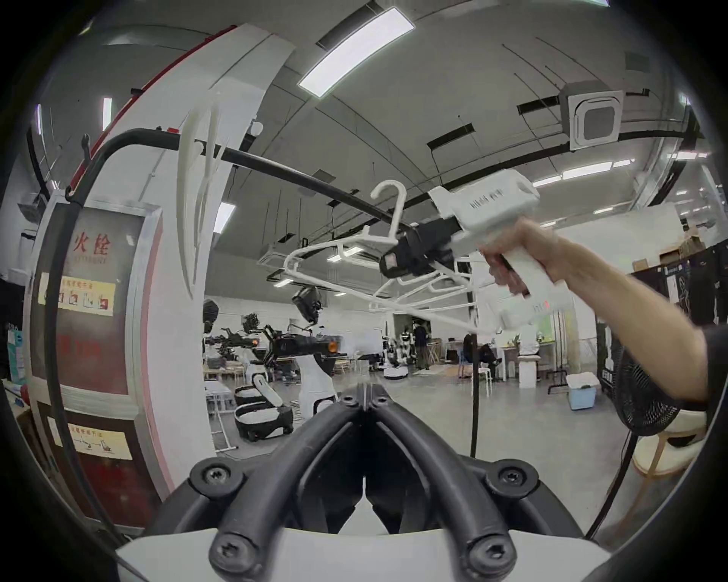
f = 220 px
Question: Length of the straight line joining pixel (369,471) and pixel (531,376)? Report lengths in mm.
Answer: My estimate is 4677 mm.

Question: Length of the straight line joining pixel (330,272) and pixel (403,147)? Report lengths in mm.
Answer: My estimate is 4120 mm.

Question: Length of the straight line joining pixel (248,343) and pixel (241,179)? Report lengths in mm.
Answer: My estimate is 4139 mm.

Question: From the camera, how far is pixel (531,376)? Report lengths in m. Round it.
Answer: Roughly 3.13 m.

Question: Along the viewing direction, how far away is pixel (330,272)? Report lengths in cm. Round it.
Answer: I'd say 655 cm.

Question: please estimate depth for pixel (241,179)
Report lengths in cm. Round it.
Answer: 390 cm, roughly.

